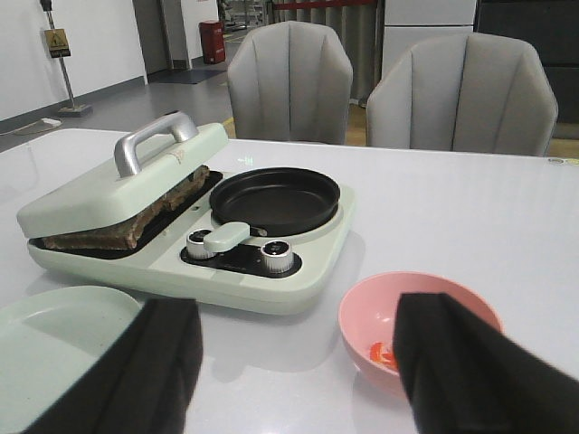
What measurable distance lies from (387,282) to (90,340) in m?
0.297

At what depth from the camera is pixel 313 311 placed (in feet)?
1.558

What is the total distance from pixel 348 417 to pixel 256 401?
7.8 centimetres

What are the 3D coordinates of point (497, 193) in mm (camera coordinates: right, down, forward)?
(331, -21, 707)

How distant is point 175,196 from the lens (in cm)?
57.5

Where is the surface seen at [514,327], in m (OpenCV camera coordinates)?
(0.224, 0.119, 0.442)

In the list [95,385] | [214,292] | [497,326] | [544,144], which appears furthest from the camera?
[544,144]

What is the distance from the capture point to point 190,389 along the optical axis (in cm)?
9.8

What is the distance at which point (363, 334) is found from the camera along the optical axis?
0.409m

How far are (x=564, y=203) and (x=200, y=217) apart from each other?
53.0 cm

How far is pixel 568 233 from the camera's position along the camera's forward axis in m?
0.592

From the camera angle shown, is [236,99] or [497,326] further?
[236,99]

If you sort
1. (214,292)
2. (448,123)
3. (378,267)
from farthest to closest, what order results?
(448,123) → (378,267) → (214,292)

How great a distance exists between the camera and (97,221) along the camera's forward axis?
0.449 meters

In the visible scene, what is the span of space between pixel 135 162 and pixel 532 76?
3.412 ft

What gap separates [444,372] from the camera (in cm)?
8.1

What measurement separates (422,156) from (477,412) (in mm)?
828

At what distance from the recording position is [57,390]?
0.392 m

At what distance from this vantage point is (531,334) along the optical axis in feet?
1.423

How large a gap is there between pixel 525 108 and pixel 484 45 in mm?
221

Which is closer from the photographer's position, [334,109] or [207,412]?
[207,412]

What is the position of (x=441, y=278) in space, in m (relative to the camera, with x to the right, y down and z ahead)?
(0.146, 0.068, 0.421)

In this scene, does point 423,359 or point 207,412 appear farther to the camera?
point 207,412
